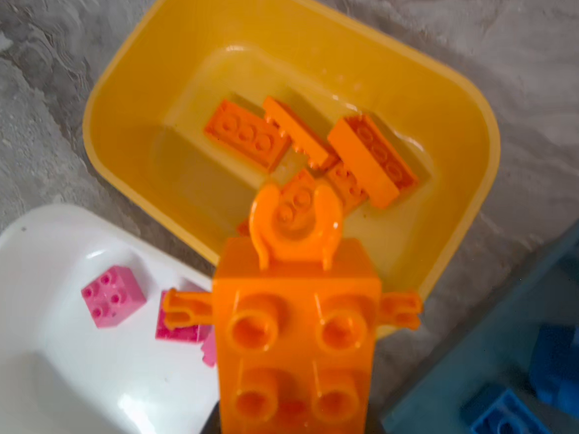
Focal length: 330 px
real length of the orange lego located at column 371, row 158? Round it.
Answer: Roughly 6 cm at its longest.
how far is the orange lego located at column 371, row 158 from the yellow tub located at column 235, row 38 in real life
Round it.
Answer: That's roughly 16 cm.
